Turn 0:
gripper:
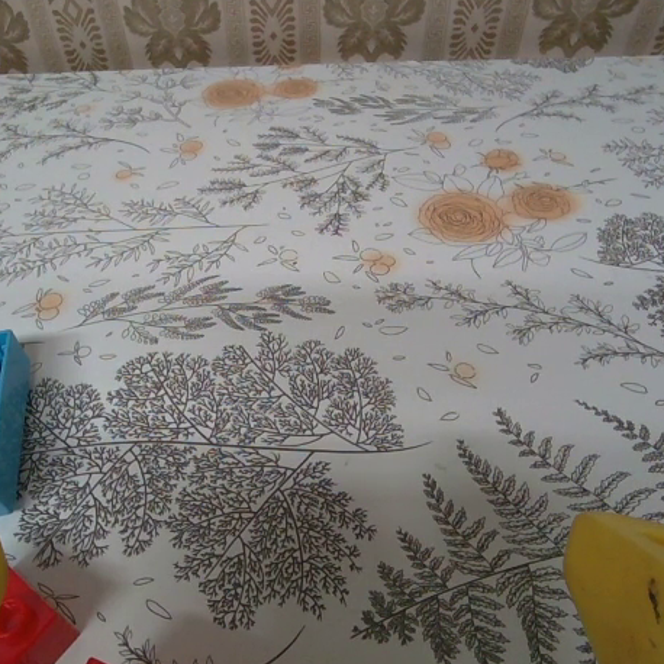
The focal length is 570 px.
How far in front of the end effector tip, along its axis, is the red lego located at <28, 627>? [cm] 2.7cm
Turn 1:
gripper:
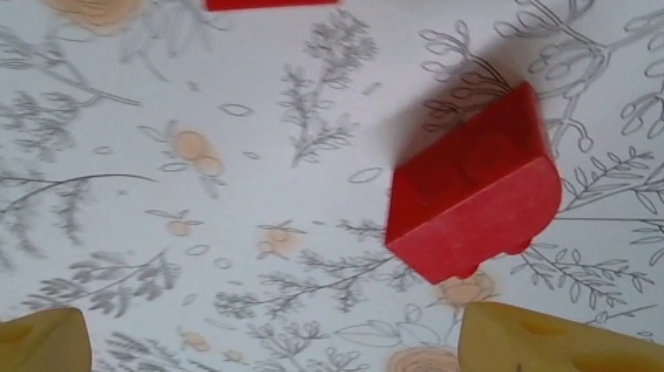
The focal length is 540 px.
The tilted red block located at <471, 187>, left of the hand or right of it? right
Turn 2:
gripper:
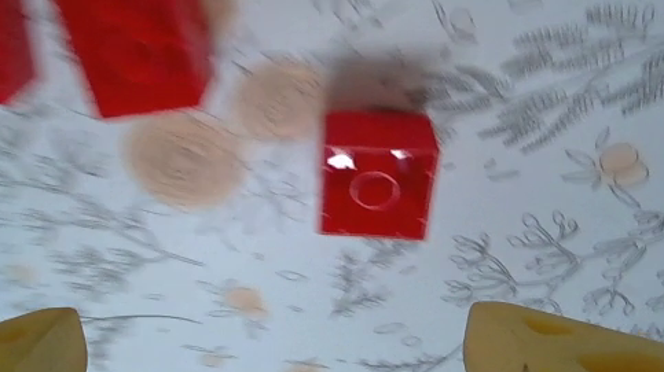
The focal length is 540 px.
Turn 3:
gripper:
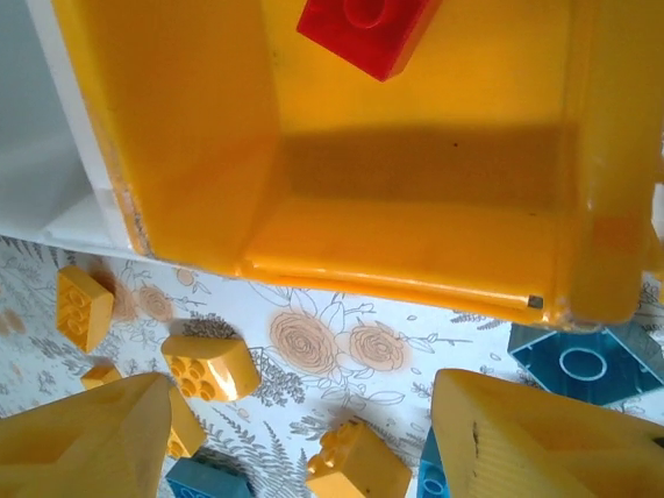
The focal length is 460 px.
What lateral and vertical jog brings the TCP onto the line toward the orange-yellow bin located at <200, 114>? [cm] 3.0cm to the left / 4.1cm up
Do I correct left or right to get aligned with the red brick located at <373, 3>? right
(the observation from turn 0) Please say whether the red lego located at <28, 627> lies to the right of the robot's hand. no
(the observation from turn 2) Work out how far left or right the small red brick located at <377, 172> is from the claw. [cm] 2.9cm to the right
